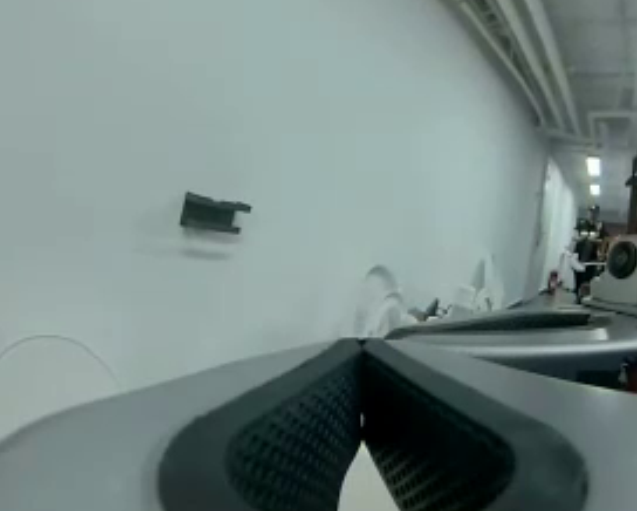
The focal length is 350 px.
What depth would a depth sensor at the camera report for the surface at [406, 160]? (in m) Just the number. 1.70
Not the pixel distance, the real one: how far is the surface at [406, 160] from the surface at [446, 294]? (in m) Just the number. 1.06
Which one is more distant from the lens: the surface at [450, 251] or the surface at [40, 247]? surface at [450, 251]
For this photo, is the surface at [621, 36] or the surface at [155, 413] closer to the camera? surface at [155, 413]
